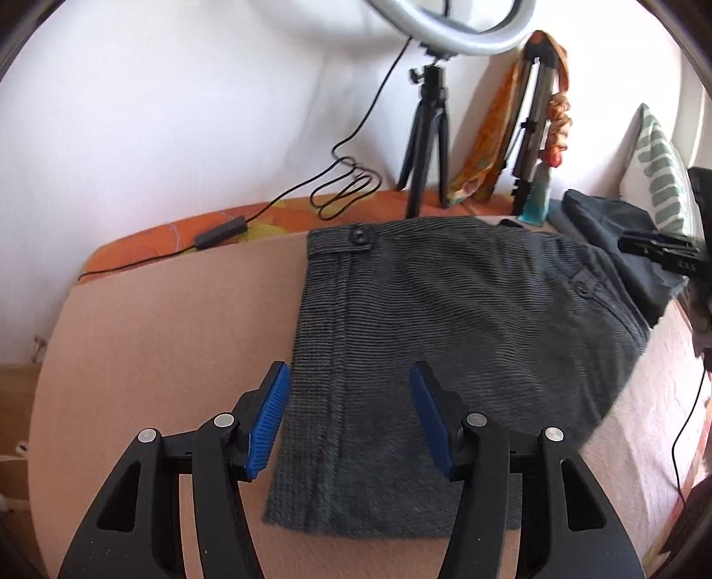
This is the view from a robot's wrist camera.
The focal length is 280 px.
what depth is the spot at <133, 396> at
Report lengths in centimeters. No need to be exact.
about 16 cm
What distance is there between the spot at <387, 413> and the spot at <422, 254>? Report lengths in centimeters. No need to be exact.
about 13 cm
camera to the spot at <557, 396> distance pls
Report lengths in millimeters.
about 145 mm
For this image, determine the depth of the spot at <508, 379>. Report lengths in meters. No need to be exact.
about 0.15 m
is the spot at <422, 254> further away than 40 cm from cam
no
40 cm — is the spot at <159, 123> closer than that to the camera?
yes
